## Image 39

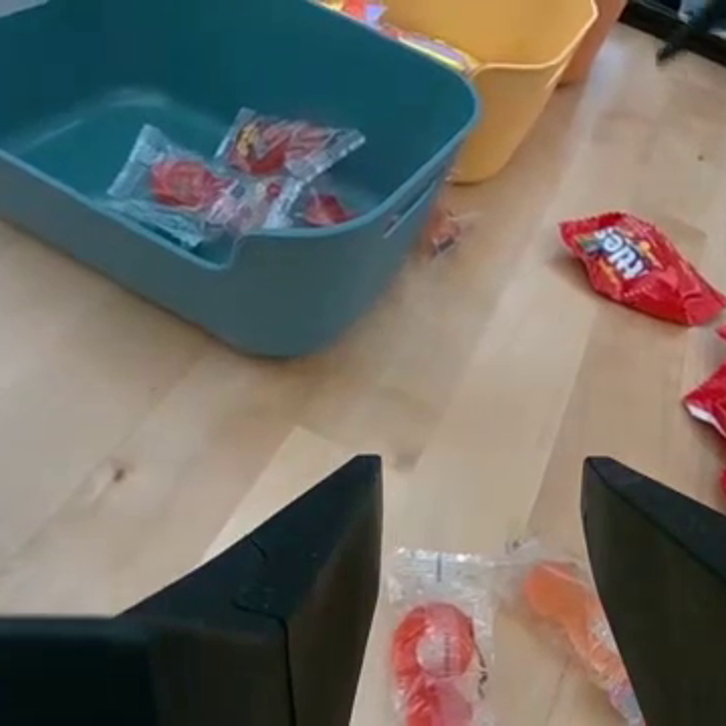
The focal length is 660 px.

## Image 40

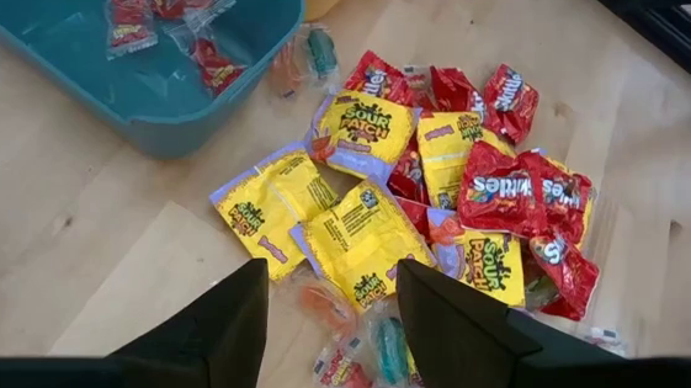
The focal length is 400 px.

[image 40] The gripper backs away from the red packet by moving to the left.
